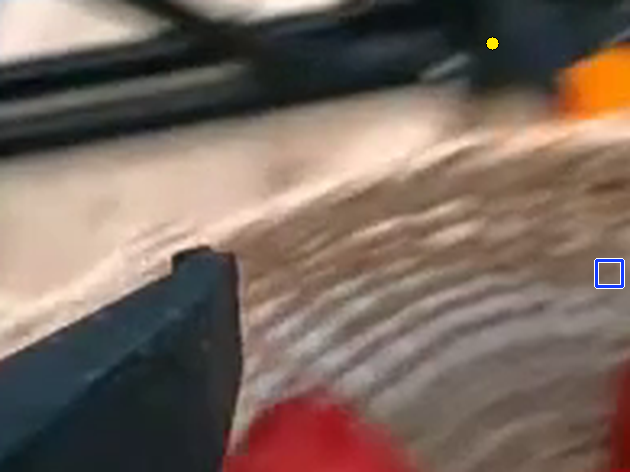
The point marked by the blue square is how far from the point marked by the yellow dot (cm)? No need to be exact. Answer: A straight line from the point marked by the yellow dot to the point marked by the blue square would be 10 centimeters long.
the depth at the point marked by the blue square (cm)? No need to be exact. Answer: The scene depth at the point marked by the blue square is 38 centimeters.
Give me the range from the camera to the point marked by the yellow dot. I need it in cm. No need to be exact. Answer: The depth of the point marked by the yellow dot is 37 centimeters.
